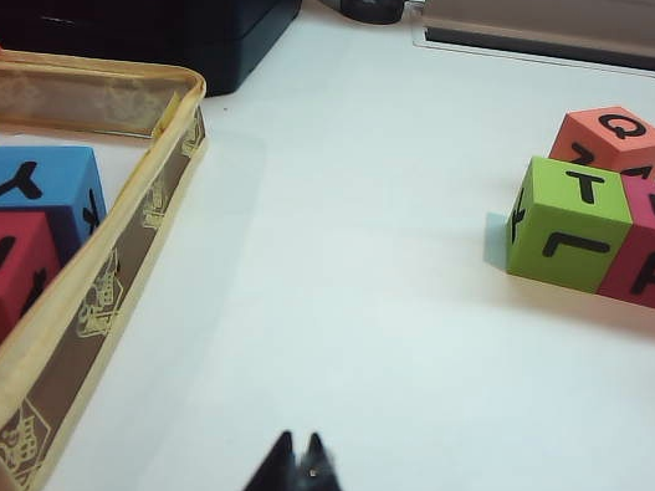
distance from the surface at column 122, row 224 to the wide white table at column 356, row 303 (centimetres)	11.7
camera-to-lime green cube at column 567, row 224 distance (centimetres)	28.7
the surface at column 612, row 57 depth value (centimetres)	61.7
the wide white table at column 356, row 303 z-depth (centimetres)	28.8
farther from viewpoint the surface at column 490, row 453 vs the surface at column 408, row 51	surface at column 408, row 51
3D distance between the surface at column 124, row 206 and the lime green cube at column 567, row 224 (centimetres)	21.6
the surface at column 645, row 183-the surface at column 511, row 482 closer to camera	surface at column 511, row 482
